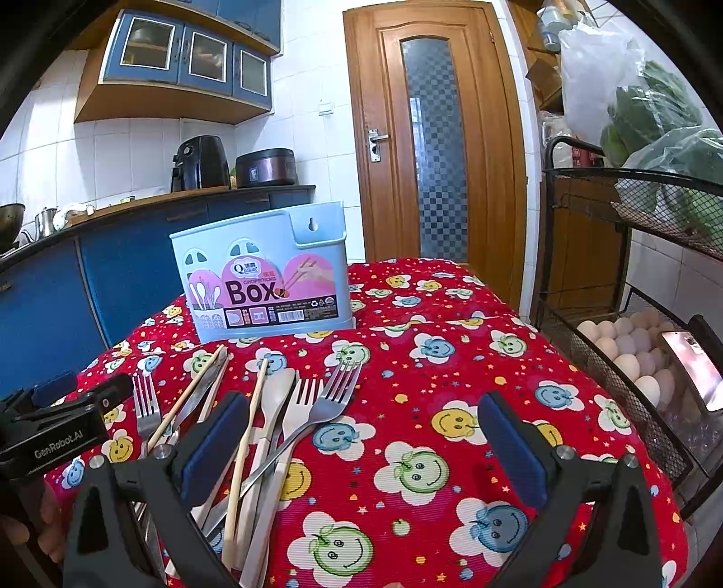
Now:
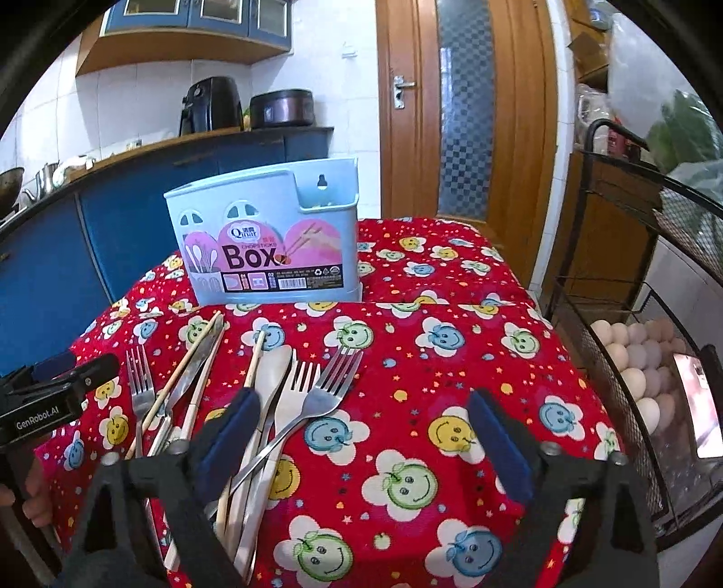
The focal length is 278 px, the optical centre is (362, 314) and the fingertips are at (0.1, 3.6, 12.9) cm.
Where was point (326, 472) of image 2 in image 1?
[337, 469]
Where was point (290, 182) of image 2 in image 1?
[287, 221]
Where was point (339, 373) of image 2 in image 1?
[340, 384]
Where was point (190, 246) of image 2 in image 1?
[194, 284]
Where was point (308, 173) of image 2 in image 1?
[301, 215]
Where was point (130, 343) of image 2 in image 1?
[134, 375]
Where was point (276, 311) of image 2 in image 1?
[277, 341]
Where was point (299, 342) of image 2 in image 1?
[301, 365]
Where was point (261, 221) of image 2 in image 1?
[261, 257]
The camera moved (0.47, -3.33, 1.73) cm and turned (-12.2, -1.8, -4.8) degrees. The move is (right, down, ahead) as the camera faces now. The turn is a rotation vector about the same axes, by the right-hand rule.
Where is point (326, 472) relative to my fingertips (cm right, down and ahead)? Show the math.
Same point in image 1: (337, 469)
Lens distortion: significant, but it mostly cancels in the depth
With the camera's turn undone = (337, 469) rotated by (12.2, 1.8, 4.8) degrees = (338, 396)
Shift in y = 396 - 472 = -76 px
Pixels from centre = 396 - 314 = 82 px
Depth = (focal length × move down - pixels from centre × move ahead) / shift = (278 × (-3.33) - 82 × 1.73) / (-76) = (-925.74 - 141.86) / (-76) = -1067.6 / (-76) = 14.0 cm
Right of the camera ≈ -2.1 cm
Down from the camera ≈ 9.0 cm
From the fingertips = (right, down, depth) - fingertips = (-2.1, 9.0, 14.0) - (0.1, 3.6, 12.9) = (-2.2, 5.4, 1.1) cm
Is that point where the fingertips would close? no
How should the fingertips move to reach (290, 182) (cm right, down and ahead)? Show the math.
Same point in image 1: (287, 221)
Lens distortion: too large to triangulate
Depth by eye ≈ 19.8 cm
Right of the camera ≈ -5.7 cm
Down from the camera ≈ -10.5 cm
From the fingertips = (right, down, depth) - fingertips = (-5.7, -10.5, 19.8) - (0.1, 3.6, 12.9) = (-5.8, -14.1, 6.9) cm
Is that point where the fingertips would close? no
